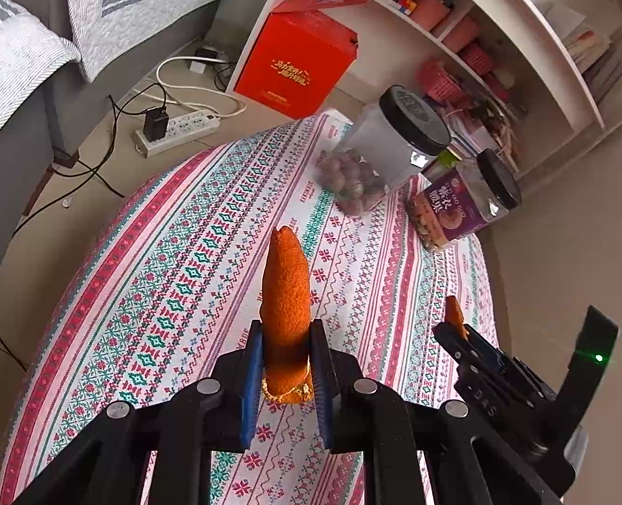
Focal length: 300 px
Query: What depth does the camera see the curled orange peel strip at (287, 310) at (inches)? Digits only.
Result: 4.4
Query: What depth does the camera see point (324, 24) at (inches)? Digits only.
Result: 28.3
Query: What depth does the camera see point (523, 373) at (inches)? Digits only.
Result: 7.5
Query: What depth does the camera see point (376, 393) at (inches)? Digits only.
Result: 2.9
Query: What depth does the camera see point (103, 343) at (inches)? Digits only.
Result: 7.3
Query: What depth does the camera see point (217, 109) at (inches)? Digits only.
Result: 28.5
